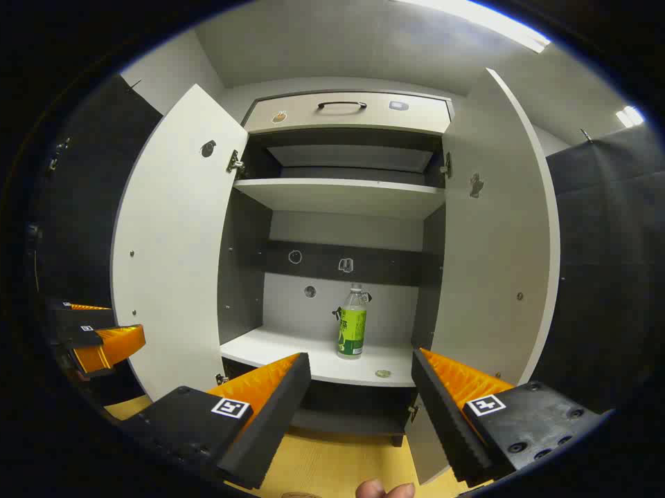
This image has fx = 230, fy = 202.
depth to the point at x=248, y=278 (centimeters) = 61.6
closer to viewer the point at x=267, y=323 vs the point at x=431, y=280 = point at x=431, y=280
viewer distance to the point at x=325, y=252 (centimeters) = 71.5
3D distance between the point at x=382, y=321 and the point at x=291, y=130 (centimeters) = 68.3
point-to-point distance the point at x=248, y=278–the point at x=325, y=252 (centimeters) = 26.3
sensor-to-point at x=488, y=116 distance (centimeters) = 19.3
